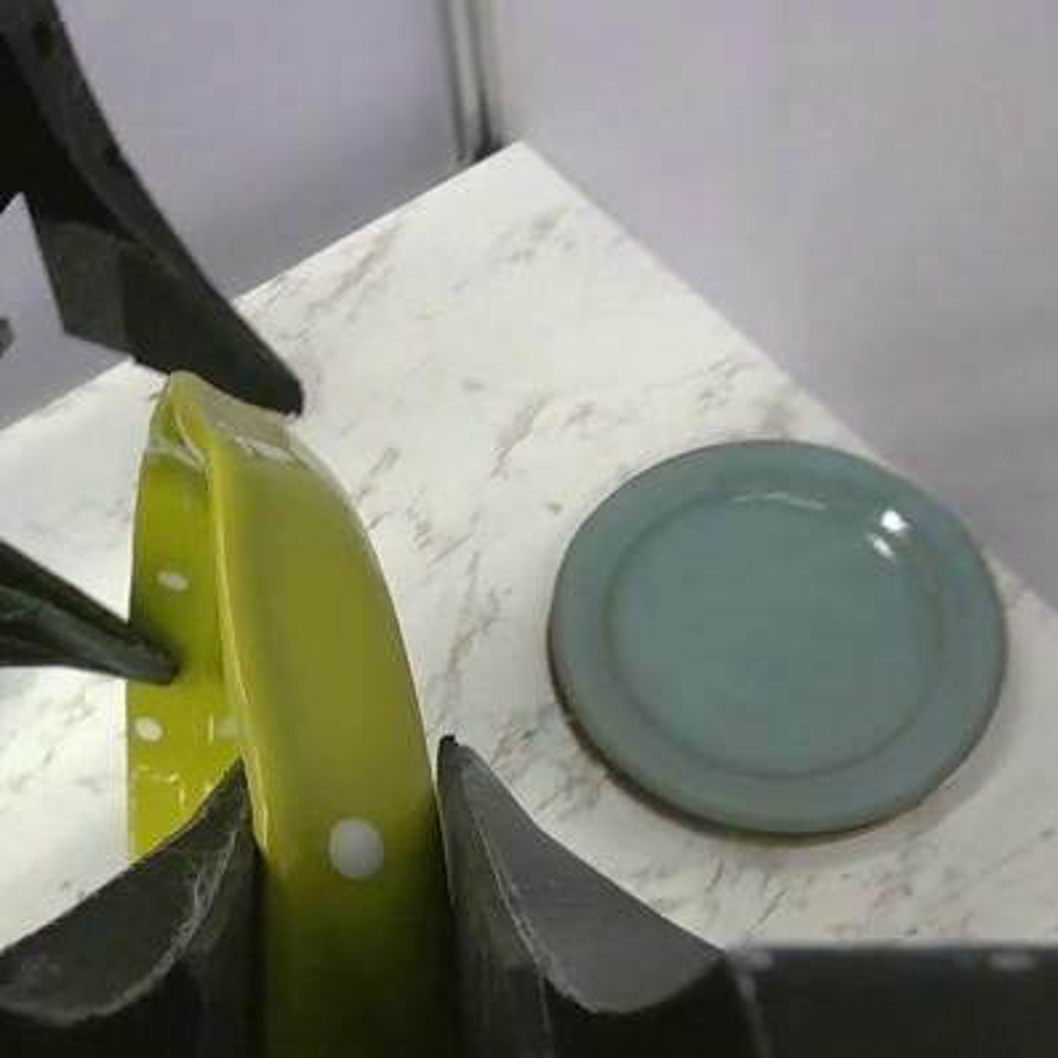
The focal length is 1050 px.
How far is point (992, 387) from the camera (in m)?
0.50
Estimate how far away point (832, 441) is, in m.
0.62
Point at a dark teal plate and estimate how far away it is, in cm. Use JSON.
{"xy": [776, 624], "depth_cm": 54.5}
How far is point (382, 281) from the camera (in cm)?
74.6
